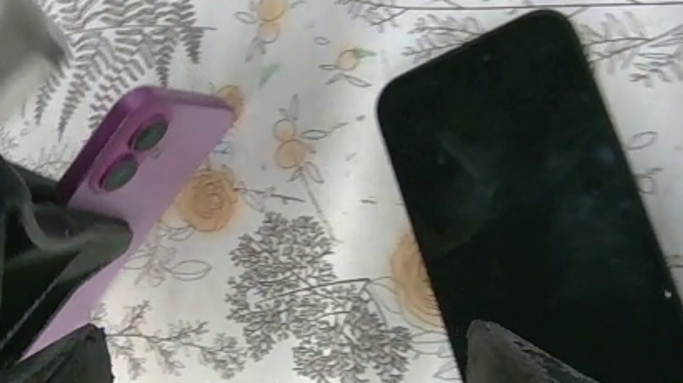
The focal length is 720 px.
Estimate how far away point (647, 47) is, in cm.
22.3
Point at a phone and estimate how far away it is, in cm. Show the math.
Location: (537, 243)
Opposite edges: (435, 293), (645, 213)
Apparent span = √((645 - 435)² + (293 - 213)²) = 225 px
Physical span ≈ 6.9 cm
Depth = focal length × physical span / apparent span = 720 × 6.9 / 225 = 22.1 cm
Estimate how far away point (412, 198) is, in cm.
24.9
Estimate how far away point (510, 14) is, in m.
0.244
